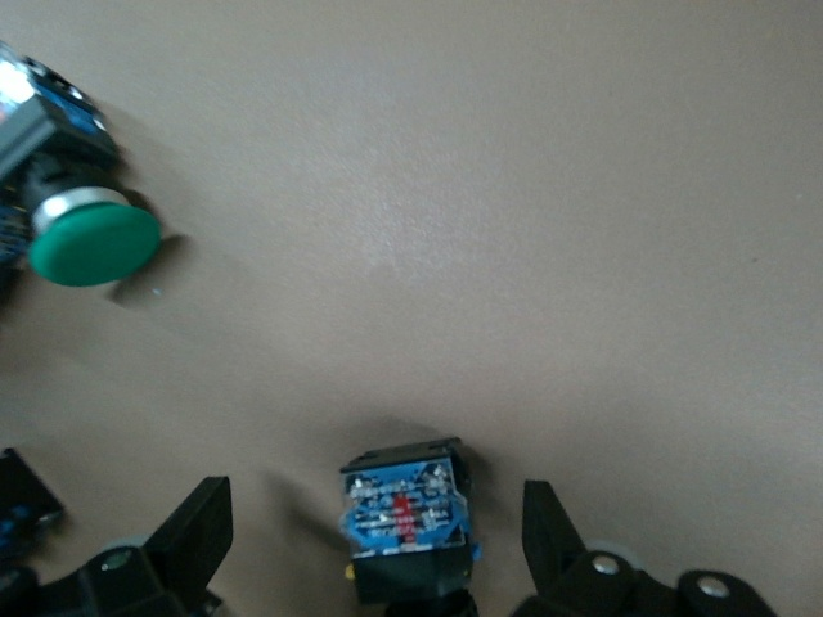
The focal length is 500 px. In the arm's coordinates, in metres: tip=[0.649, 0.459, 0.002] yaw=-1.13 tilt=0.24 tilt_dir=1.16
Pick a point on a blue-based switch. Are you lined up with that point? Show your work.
Blue-based switch: pixel (400, 519)
Going straight down, the gripper lands at: (382, 491)
Offset right in the picture ≈ 0.011 m
Offset up in the picture ≈ 0.000 m
Picture right, in the arm's axes = (cos(yaw), sin(yaw)) = (cos(-1.13), sin(-1.13)) = (0.427, -0.904)
Picture up, in the arm's axes = (-sin(yaw), cos(yaw)) = (0.904, 0.427)
Move = offset right · picture right + offset up · picture up = 0.011 · (0.427, -0.904) + 0.000 · (0.904, 0.427) = (0.005, -0.010) m
Target = tip + move = (0.649, 0.459) + (0.005, -0.010) = (0.654, 0.449) m
Distance to move = √(0.005² + (-0.010)²) = 0.011 m
Lined up (within 0.02 m)? 0.011 < 0.02, so yes
